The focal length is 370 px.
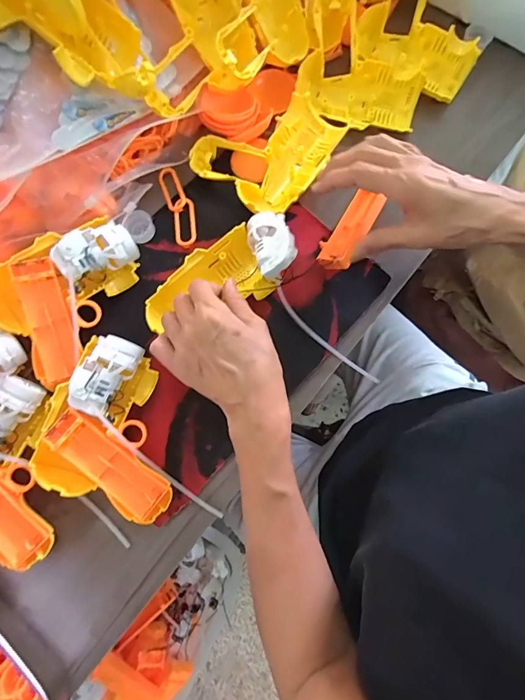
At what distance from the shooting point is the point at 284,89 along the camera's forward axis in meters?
0.417

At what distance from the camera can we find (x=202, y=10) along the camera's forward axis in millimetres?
374

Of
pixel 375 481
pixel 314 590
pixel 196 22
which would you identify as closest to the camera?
pixel 314 590

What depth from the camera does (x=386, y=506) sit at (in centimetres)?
26.0

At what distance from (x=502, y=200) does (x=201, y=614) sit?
602 millimetres

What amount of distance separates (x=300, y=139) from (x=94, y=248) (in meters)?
0.240

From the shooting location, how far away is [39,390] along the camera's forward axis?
338 millimetres

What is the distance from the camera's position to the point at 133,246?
1.162ft

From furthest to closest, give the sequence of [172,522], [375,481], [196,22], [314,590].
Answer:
[196,22] → [172,522] → [375,481] → [314,590]

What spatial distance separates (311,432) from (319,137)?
0.394 m

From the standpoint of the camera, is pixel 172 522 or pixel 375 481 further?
pixel 172 522

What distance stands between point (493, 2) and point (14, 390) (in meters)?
0.612

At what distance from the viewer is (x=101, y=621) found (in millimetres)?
324

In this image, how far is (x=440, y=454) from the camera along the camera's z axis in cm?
25.8

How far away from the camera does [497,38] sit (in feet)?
1.403

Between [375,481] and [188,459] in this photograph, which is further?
[188,459]

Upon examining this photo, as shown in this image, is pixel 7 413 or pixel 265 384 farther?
pixel 7 413

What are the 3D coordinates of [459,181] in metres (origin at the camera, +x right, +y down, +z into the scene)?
(0.151, -0.129, 0.285)

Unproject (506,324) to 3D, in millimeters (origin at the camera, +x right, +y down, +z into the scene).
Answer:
(395, -41, 603)

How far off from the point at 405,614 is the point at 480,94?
0.516 meters

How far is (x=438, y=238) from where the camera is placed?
0.970ft

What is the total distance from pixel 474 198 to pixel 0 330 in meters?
0.406

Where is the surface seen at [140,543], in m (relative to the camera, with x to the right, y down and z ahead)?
(-0.109, 0.173, 0.334)
